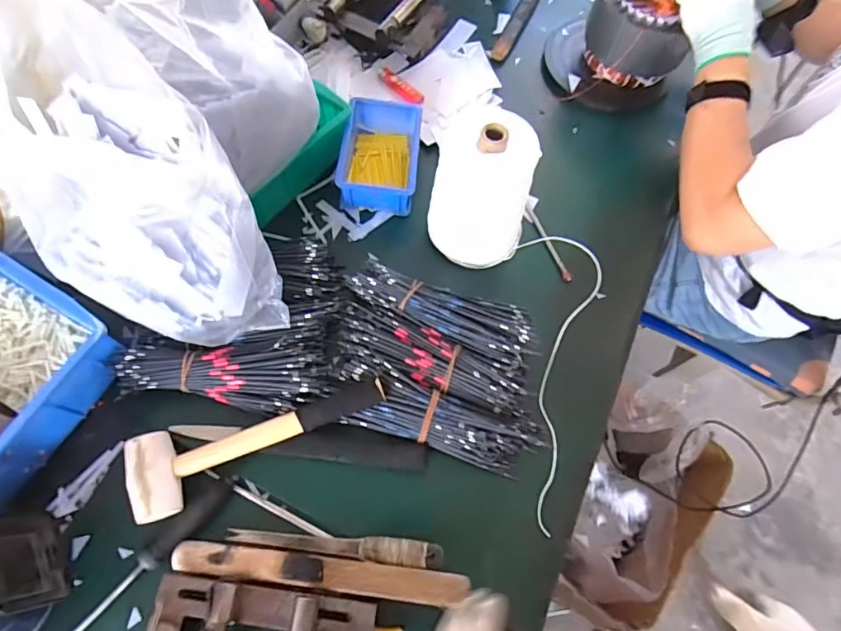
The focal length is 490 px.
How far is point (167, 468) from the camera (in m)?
0.479
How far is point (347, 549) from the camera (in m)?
0.469
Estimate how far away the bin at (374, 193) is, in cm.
64.5
